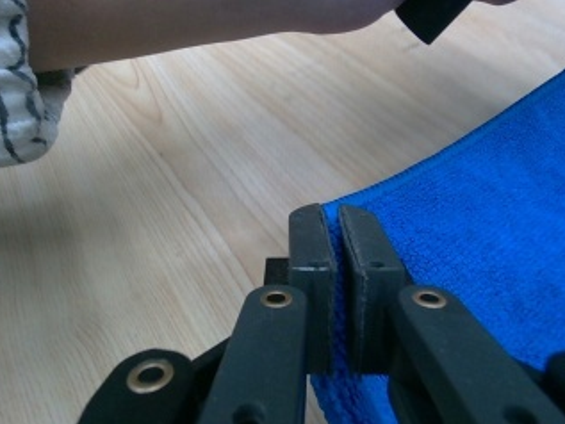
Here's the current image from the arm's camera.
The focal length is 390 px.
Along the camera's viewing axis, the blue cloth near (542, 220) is 0.168 m out.
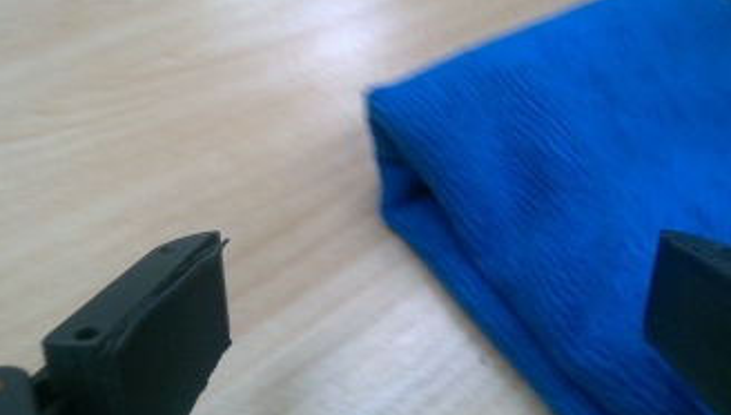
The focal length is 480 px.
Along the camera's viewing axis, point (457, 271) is 0.132 m out.
